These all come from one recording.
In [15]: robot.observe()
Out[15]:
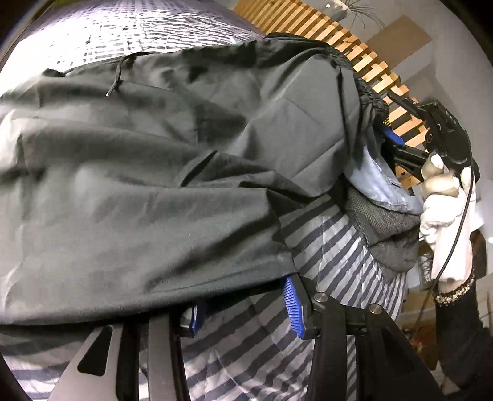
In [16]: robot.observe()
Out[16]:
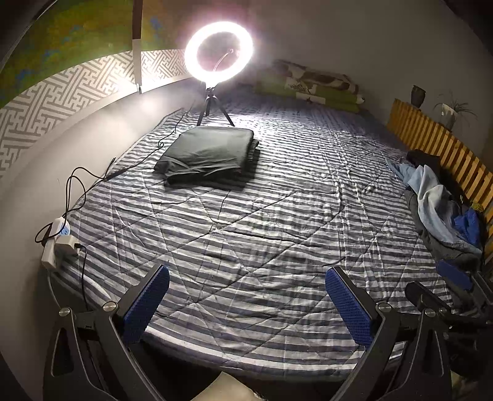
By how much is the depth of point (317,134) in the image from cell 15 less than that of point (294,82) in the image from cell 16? 103.0 centimetres
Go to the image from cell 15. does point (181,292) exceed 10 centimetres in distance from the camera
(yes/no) no
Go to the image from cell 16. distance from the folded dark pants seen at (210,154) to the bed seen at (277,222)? approx. 27.4 centimetres
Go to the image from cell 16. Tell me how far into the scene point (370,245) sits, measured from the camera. approx. 37.7 centimetres
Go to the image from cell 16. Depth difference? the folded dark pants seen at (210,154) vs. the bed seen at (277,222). approx. 9.5 centimetres
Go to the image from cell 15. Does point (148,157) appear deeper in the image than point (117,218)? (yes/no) yes
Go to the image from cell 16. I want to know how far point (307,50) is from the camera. approx. 121.0 centimetres
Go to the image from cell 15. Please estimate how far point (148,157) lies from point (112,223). approx. 5.7 centimetres
